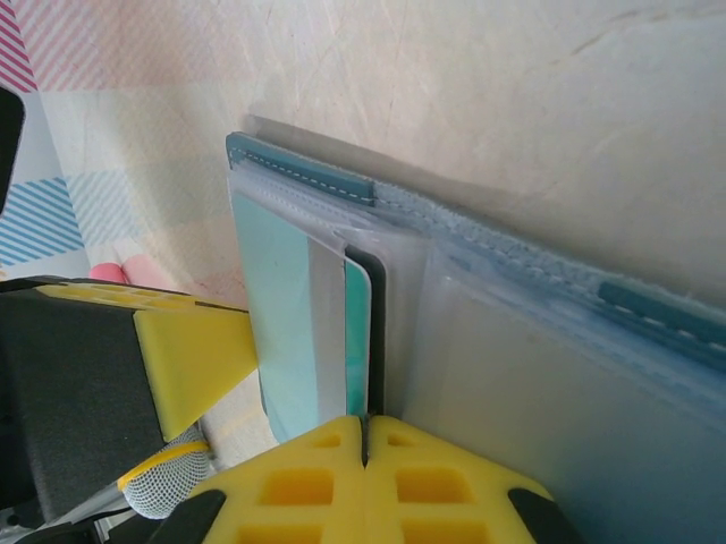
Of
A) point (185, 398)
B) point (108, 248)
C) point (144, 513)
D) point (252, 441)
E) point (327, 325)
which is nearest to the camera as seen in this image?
point (327, 325)

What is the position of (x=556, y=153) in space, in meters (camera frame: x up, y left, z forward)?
(0.016, -0.026, 0.058)

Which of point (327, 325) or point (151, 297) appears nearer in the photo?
point (327, 325)

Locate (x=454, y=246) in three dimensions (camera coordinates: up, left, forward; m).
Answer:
(0.004, -0.015, 0.071)

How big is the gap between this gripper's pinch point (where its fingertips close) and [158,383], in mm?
57

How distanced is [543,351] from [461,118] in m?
0.04

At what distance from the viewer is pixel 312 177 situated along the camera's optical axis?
93 millimetres

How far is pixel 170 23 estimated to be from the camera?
13.8cm

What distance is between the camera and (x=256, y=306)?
0.13 meters

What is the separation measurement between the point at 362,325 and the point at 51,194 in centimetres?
53.6

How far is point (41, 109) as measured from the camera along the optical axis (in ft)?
1.48

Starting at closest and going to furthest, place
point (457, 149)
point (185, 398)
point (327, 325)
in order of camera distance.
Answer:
point (457, 149)
point (327, 325)
point (185, 398)

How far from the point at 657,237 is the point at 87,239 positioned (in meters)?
0.48

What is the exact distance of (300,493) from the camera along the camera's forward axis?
7.1cm

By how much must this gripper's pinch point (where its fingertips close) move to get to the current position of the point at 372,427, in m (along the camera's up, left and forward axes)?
(0.006, -0.001, -0.010)

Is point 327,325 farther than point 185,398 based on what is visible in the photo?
No

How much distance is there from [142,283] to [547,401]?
28.3cm

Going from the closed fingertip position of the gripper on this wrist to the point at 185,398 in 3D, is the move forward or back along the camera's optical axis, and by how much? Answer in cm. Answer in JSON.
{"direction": "forward", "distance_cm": 2.5}

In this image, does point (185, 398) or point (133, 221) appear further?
point (133, 221)

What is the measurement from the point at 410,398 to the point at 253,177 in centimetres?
6.3

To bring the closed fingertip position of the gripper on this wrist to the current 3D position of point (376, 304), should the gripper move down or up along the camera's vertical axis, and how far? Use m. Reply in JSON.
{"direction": "up", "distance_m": 0.029}

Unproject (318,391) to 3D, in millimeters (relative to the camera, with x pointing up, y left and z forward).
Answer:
(-28, 9, 107)

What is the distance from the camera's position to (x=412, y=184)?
79mm

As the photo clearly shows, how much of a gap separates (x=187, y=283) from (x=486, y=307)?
0.17 metres

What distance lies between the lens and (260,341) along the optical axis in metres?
0.13

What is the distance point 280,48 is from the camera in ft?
0.32

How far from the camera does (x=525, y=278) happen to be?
6.3 centimetres
